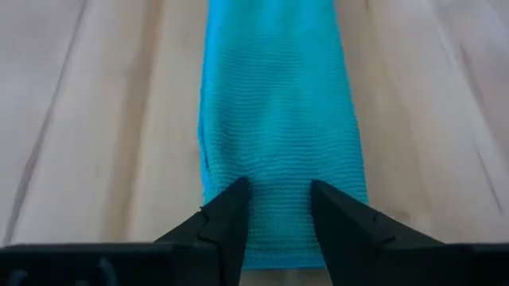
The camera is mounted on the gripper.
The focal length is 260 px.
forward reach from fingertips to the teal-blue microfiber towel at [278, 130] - 0.012 metres.
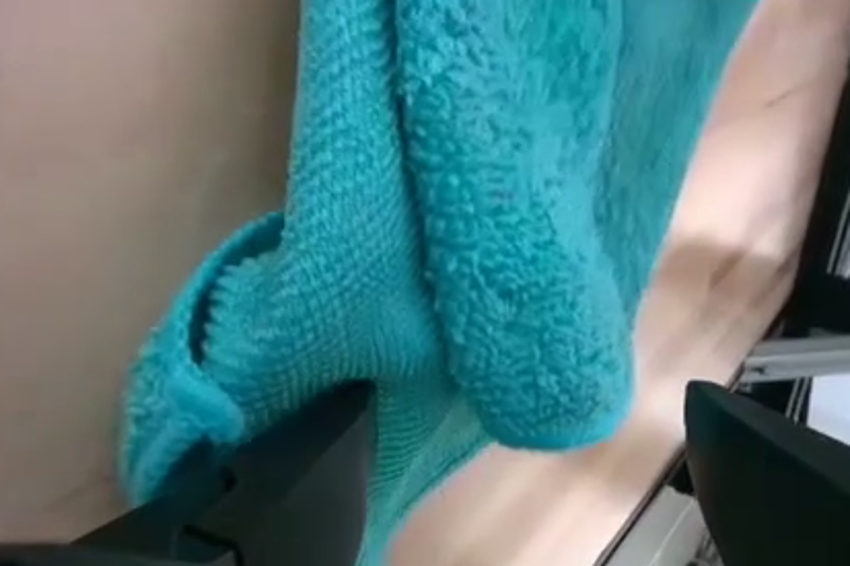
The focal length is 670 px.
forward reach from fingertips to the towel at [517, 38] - 0.007 metres.
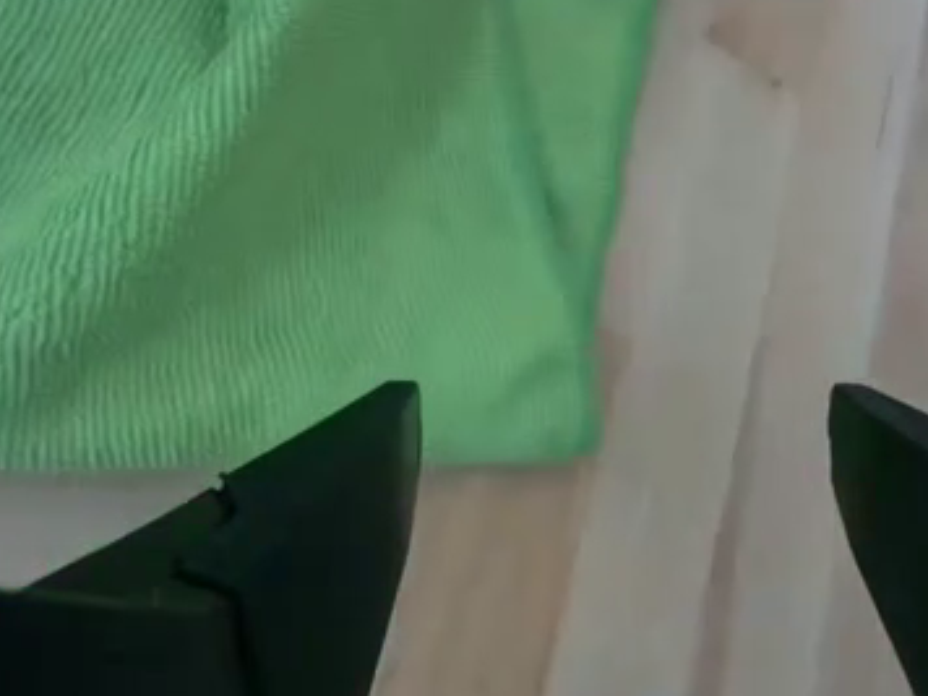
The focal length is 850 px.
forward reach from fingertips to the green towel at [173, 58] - 0.089 metres.
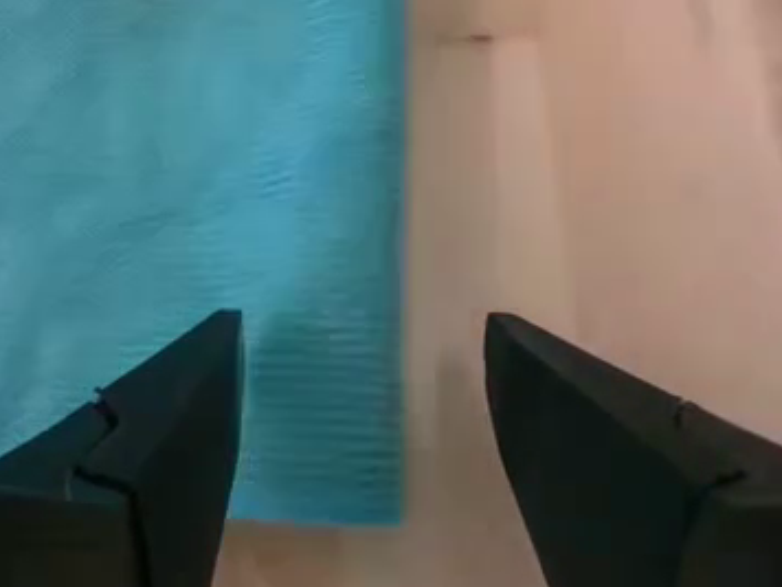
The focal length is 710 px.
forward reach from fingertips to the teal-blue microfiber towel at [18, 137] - 0.038 metres.
